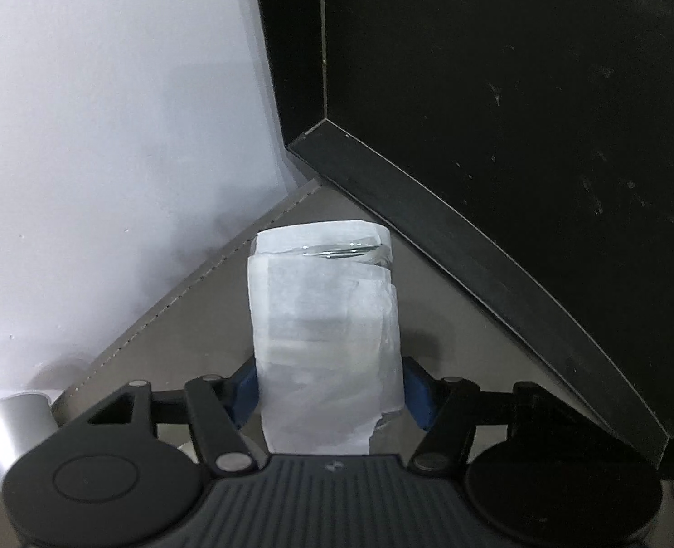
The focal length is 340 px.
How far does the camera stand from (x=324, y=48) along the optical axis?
0.150 metres

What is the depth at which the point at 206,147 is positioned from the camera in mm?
168

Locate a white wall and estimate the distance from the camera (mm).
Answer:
(110,139), 122 mm

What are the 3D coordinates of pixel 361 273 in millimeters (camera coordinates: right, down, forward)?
(8, 0, 119)

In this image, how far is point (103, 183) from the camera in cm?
13.7

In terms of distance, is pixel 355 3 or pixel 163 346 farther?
pixel 163 346

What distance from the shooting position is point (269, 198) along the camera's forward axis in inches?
9.33

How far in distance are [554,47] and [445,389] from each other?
0.409 ft

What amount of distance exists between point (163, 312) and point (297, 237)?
0.414 ft

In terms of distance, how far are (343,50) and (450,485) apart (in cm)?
18.1

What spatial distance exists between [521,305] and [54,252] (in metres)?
0.267

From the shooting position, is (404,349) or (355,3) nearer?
(355,3)

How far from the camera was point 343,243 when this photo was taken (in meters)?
0.123

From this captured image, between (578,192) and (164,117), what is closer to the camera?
(578,192)

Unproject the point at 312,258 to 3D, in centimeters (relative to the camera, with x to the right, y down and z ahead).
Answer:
(-0.9, -0.6, 12.0)

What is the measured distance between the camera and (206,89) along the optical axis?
0.138 m

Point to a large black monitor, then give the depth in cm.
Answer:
(518, 162), 13.0 cm

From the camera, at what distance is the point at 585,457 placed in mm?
50

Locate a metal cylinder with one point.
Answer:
(13, 423)

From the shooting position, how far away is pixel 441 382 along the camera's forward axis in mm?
107
